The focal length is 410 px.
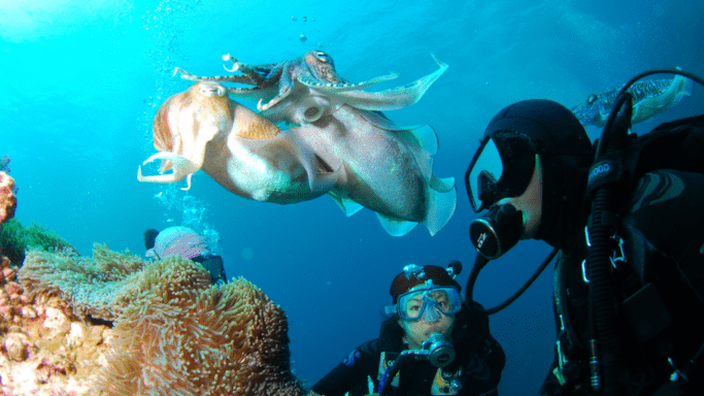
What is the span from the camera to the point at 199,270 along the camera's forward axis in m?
2.37

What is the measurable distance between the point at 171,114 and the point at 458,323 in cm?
441

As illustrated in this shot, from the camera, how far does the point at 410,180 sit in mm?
2732

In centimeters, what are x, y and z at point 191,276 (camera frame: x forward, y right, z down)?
(229, -88, 43)

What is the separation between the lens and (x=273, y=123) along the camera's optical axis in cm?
259

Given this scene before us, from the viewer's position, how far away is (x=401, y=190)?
8.93 ft

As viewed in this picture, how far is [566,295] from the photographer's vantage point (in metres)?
2.17

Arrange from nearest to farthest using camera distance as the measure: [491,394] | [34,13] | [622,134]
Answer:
[622,134], [491,394], [34,13]

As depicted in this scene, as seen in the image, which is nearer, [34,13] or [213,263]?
[213,263]

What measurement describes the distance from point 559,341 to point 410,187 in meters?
1.29

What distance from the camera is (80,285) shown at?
2456mm

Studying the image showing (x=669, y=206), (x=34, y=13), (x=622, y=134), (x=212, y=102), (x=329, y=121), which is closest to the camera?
(x=669, y=206)

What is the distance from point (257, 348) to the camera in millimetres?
2175

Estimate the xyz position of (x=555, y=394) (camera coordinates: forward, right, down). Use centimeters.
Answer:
(246, 123, 118)

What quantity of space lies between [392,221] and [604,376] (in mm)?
1728

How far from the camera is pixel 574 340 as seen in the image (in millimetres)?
2116

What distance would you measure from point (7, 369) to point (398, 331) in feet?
14.3

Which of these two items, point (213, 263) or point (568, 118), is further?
point (213, 263)

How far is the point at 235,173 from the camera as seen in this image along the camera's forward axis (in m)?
2.37

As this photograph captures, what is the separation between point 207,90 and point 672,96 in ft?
23.4

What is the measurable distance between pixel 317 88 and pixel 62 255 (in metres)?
2.17

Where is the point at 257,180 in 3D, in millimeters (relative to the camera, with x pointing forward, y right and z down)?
(2368, -541, -99)

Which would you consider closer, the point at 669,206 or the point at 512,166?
the point at 669,206
